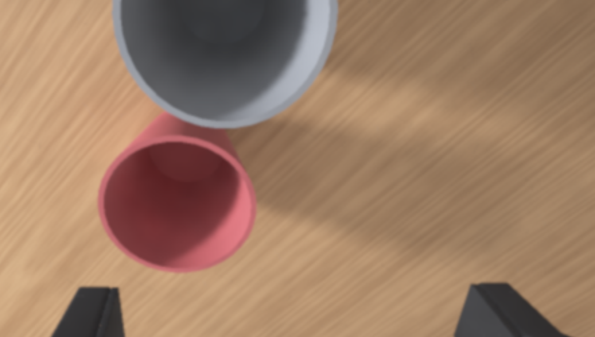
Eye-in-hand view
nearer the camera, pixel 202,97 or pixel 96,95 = pixel 202,97
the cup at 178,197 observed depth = 11 inches
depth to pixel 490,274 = 15 inches
